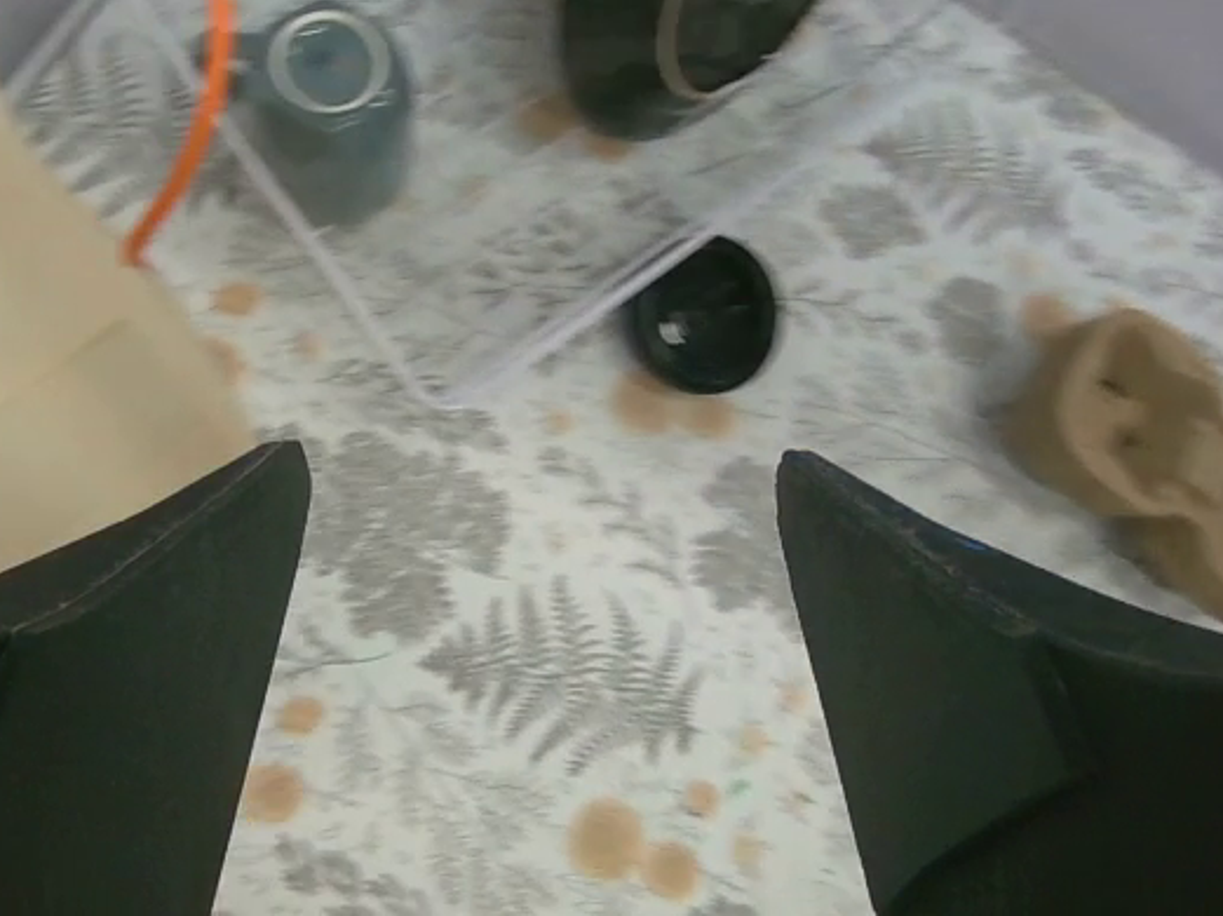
Which way the loose black lid moves to reach the grey-green mug, left or right in the image: left.
Moving the brown two-cup carrier over to the loose black lid requires a horizontal shift in the frame to the left.
Looking at the image, the grey-green mug is positioned relative to the loose black lid in this vertical direction: up.
Sliding the grey-green mug over to the brown two-cup carrier would move it in the image in this vertical direction: down.
